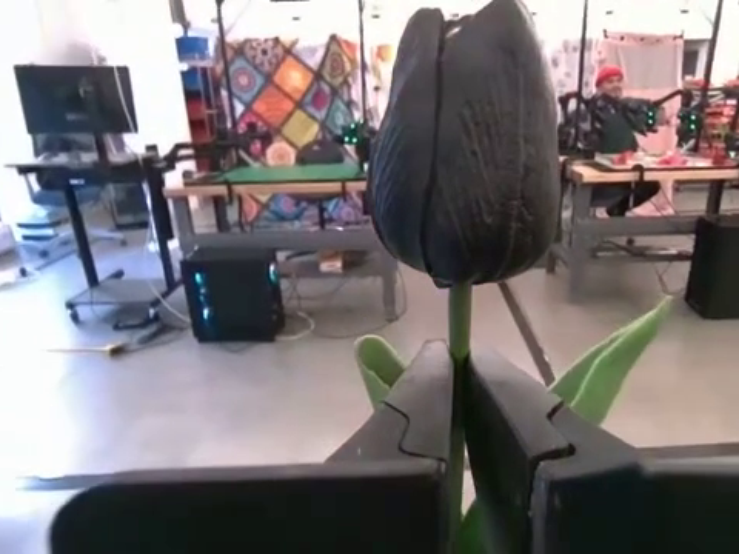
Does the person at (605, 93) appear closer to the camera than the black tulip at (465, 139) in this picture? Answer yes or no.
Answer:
No.
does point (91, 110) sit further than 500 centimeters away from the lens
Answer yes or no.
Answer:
No.
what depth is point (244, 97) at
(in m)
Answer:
4.920
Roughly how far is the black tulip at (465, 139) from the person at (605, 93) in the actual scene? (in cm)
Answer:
366.1
